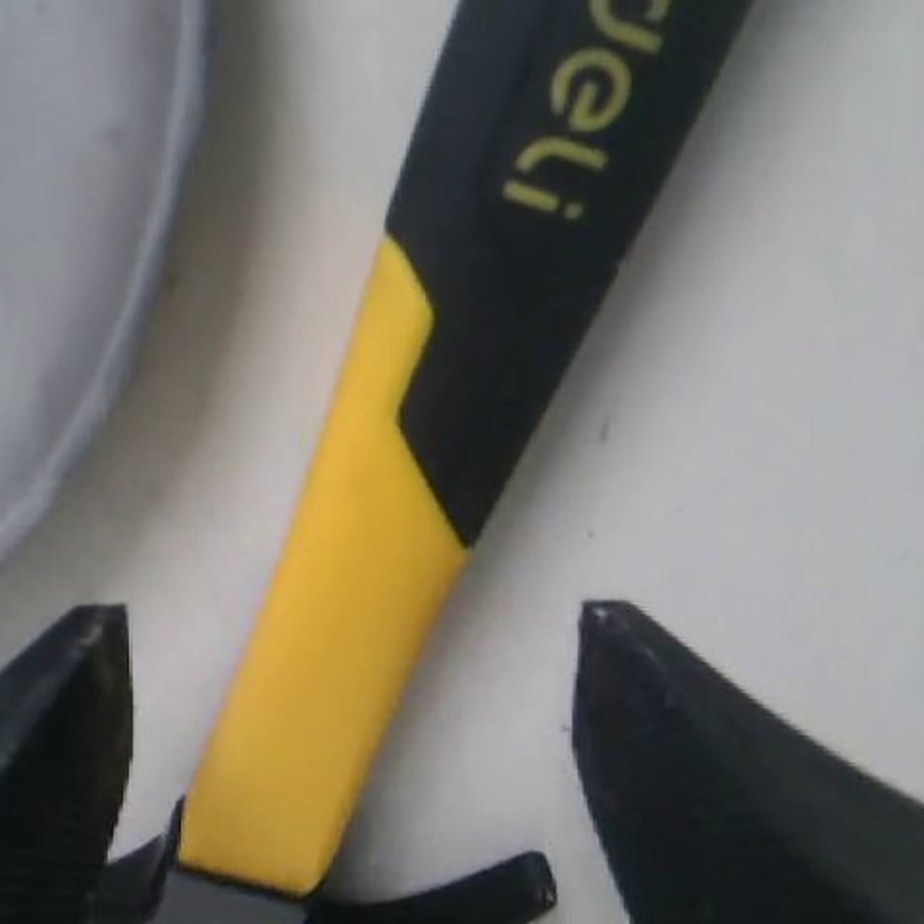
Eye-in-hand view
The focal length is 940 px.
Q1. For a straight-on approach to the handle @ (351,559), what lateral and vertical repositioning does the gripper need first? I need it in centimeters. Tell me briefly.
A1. Move 0.1 cm left and 0.6 cm up to align with the handle @ (351,559).

